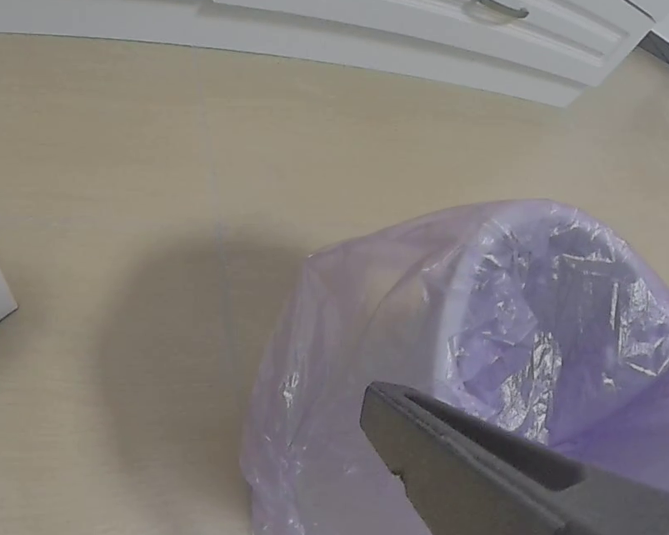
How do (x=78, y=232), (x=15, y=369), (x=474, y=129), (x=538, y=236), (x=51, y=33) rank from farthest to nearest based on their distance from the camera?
(x=474, y=129), (x=51, y=33), (x=78, y=232), (x=15, y=369), (x=538, y=236)

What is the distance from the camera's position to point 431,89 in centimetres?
68.6

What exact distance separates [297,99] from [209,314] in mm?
310

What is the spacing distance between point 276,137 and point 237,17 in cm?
16.1

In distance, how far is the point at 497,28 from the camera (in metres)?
0.61

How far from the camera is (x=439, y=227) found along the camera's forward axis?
19.5 cm

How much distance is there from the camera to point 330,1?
0.47 metres

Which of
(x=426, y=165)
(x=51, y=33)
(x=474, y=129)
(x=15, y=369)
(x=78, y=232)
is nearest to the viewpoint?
(x=15, y=369)

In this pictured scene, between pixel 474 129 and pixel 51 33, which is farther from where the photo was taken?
pixel 474 129

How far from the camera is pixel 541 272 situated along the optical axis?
255 millimetres

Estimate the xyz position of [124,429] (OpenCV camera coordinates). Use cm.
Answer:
(-14.9, 13.0, 29.9)

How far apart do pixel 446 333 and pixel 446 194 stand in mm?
453

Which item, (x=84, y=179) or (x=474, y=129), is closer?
(x=84, y=179)

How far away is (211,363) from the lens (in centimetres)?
35.4

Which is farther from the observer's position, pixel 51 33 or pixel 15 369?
pixel 51 33

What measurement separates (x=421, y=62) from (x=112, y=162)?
49.4cm

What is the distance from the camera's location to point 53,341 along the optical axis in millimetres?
292

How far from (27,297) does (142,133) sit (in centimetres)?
21.1

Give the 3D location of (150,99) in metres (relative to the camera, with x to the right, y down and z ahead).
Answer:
(-0.198, -0.187, 0.426)

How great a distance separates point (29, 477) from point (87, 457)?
0.05 meters

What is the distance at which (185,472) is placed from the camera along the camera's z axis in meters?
0.31

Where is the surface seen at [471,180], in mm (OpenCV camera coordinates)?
(198, -115, 626)

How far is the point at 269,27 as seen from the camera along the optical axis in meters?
0.50
